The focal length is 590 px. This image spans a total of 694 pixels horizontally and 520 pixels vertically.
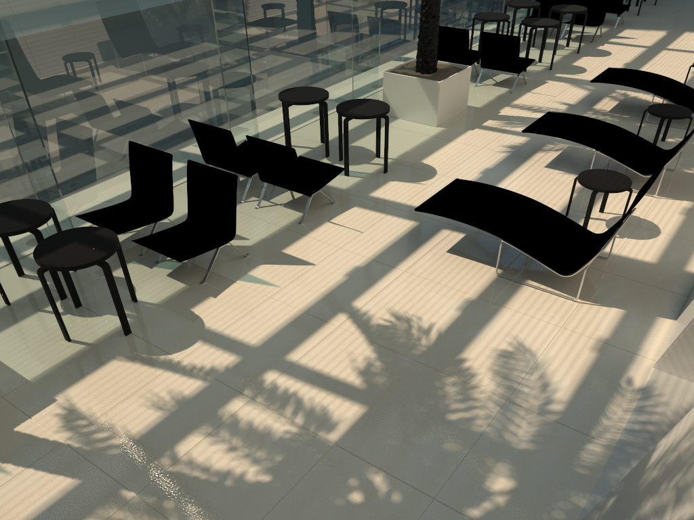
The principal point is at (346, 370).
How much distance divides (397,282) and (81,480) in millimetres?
3358

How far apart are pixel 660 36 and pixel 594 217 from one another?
30.6 ft

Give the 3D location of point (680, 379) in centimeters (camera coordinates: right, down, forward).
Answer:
(267, 8, 473)

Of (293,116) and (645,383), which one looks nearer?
(645,383)

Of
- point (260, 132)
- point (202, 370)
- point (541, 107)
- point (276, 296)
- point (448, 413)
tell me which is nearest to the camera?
point (448, 413)

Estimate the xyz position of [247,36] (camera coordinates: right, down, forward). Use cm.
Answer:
(-128, -431, 762)

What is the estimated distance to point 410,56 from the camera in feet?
35.4

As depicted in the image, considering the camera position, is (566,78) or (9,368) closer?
(9,368)

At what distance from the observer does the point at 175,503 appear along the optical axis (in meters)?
3.91

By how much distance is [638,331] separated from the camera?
17.1 ft

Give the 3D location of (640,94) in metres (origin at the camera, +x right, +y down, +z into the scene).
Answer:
(5.01, -4.70, 10.07)

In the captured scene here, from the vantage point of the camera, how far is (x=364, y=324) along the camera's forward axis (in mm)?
5341

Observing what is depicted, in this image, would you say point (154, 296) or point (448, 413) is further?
point (154, 296)

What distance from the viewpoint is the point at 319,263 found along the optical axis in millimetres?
6148

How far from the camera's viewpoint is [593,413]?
14.6 feet

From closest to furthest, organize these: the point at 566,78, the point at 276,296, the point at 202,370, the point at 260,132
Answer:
the point at 202,370
the point at 276,296
the point at 260,132
the point at 566,78

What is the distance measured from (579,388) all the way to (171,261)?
420 centimetres

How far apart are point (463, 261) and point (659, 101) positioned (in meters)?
6.31

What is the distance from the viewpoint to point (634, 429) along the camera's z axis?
4337 mm

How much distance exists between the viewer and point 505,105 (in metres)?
9.74

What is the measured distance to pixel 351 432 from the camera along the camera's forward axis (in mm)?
4363

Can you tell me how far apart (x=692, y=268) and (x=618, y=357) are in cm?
183

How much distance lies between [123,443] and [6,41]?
11.8ft
